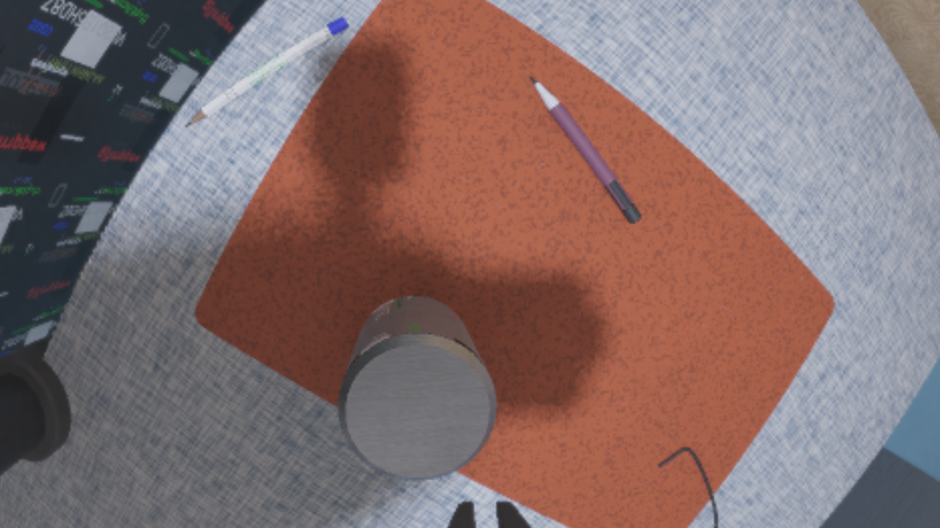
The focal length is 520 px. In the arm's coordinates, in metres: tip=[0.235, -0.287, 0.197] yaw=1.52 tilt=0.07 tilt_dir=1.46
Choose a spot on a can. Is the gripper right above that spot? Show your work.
Can: at (416, 391)
Spot straight below the gripper: (445, 361)
Offset right in the image ~ -0.013 m
Offset up in the image ~ -0.014 m
Image right, in the arm's axes = (cos(yaw), sin(yaw)) = (cos(1.52), sin(1.52)) = (0.051, 0.999)
Image up, in the arm's axes = (-sin(yaw), cos(yaw)) = (-0.999, 0.051)
Move = offset right * image right + offset up * image up = -0.013 * (0.051, 0.999) + (-0.014) * (-0.999, 0.051) = (0.013, -0.014) m
New position = tip + move = (0.235, -0.287) + (0.013, -0.014) = (0.248, -0.301) m
Distance to move = sqrt(0.013**2 + (-0.014)**2) = 0.019 m
Lined up (within 0.02 m)? 0.019 < 0.02, so yes
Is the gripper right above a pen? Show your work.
Pen: at (590, 154)
Spot straight below the gripper: (445, 361)
Offset right in the image ~ 0.099 m
Offset up in the image ~ 0.103 m
Image right, in the arm's axes = (cos(yaw), sin(yaw)) = (cos(1.52), sin(1.52)) = (0.051, 0.999)
Image up, in the arm's axes = (-sin(yaw), cos(yaw)) = (-0.999, 0.051)
Move = offset right * image right + offset up * image up = 0.099 * (0.051, 0.999) + 0.103 * (-0.999, 0.051) = (-0.098, 0.104) m
New position = tip + move = (0.235, -0.287) + (-0.098, 0.104) = (0.137, -0.183) m
Distance to move = sqrt((-0.098)**2 + 0.104**2) = 0.143 m
Lined up (within 0.02 m)? 0.143 >= 0.02, so no
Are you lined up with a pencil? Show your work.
Pencil: at (269, 67)
Spot straight below the gripper: (445, 361)
Offset right in the image ~ -0.101 m
Offset up in the image ~ 0.161 m
Image right, in the arm's axes = (cos(yaw), sin(yaw)) = (cos(1.52), sin(1.52)) = (0.051, 0.999)
Image up, in the arm's axes = (-sin(yaw), cos(yaw)) = (-0.999, 0.051)
Move = offset right * image right + offset up * image up = -0.101 * (0.051, 0.999) + 0.161 * (-0.999, 0.051) = (-0.166, -0.093) m
New position = tip + move = (0.235, -0.287) + (-0.166, -0.093) = (0.069, -0.380) m
Distance to move = sqrt((-0.166)**2 + (-0.093)**2) = 0.190 m
Lined up (within 0.02 m)? 0.190 >= 0.02, so no
